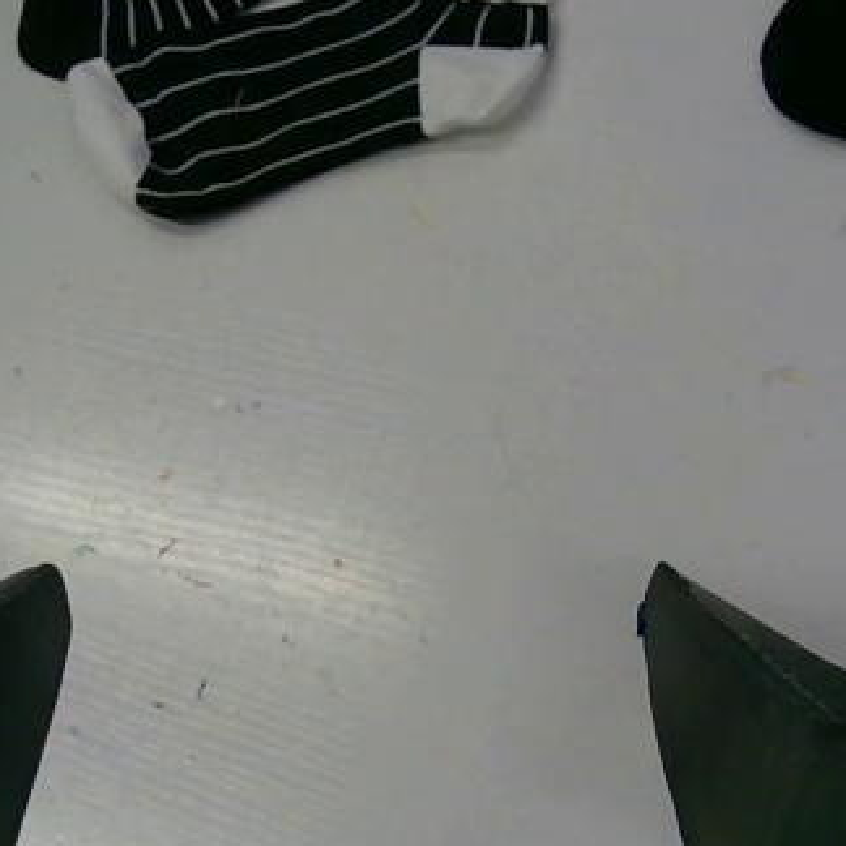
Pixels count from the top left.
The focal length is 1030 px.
fingertips to the striped sock at (199, 124) along approach axis: 0.283 m.
lateral gap to the striped sock at (199, 124): 0.071 m left.
